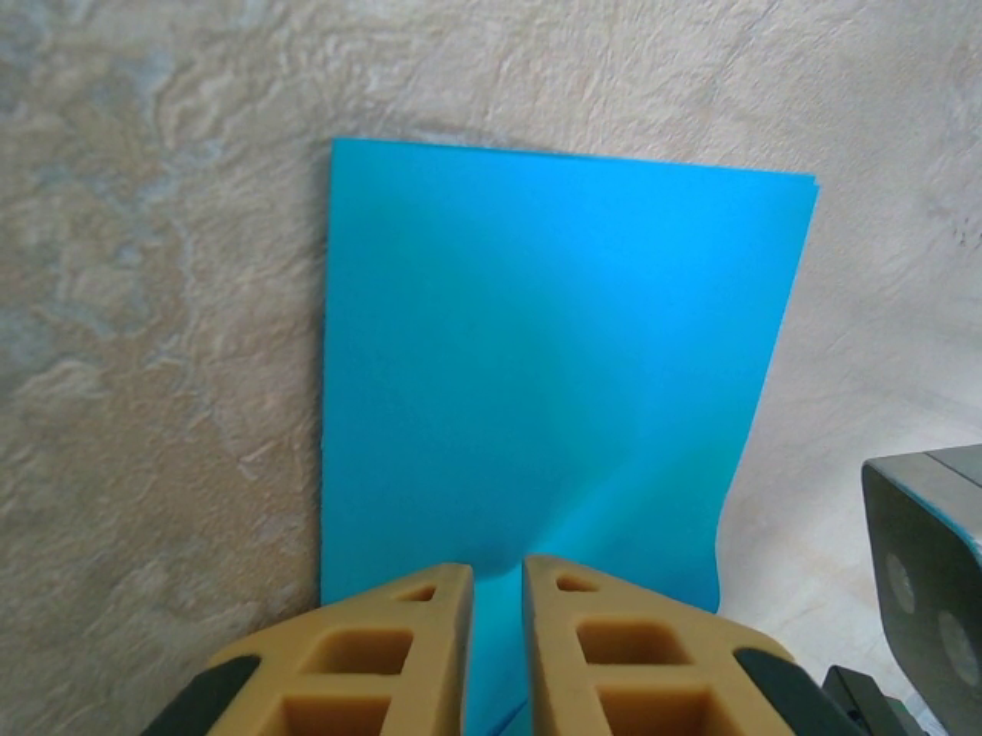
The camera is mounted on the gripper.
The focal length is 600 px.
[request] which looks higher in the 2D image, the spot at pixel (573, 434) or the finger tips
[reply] the spot at pixel (573, 434)
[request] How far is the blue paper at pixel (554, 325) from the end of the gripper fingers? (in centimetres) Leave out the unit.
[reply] 4.2
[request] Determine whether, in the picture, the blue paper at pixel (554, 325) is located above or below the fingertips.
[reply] above
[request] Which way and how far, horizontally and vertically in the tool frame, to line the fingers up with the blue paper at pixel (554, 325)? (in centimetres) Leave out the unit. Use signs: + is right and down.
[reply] 0.9, -4.1
